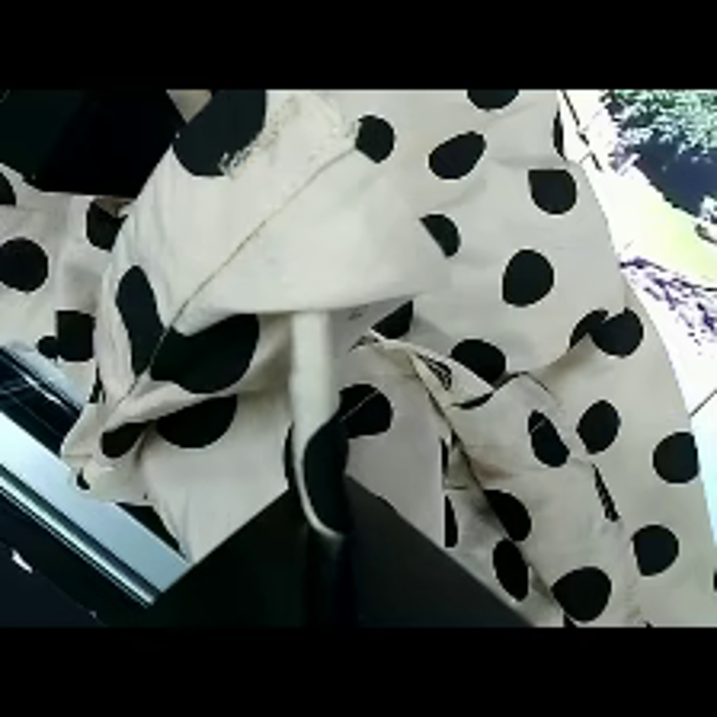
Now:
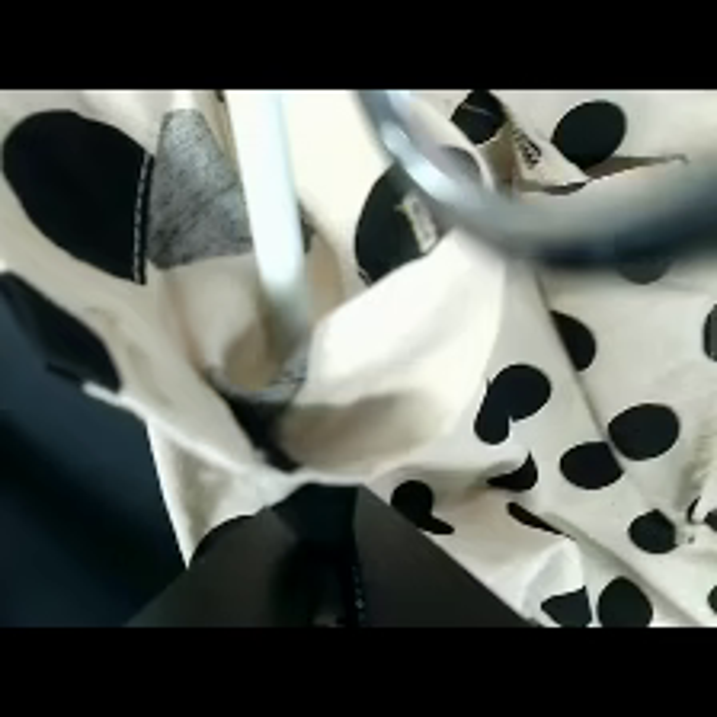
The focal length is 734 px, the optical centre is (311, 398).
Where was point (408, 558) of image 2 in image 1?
on the gripper
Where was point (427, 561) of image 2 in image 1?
on the gripper
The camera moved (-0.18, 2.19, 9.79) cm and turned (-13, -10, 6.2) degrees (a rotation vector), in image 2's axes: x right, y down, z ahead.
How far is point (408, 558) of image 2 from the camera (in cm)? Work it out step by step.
Match in image 1: it moves with the camera, so can't triangulate
Depth ≈ 14.6 cm
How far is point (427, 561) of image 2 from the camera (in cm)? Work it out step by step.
Match in image 1: it moves with the camera, so can't triangulate
Depth ≈ 14.4 cm
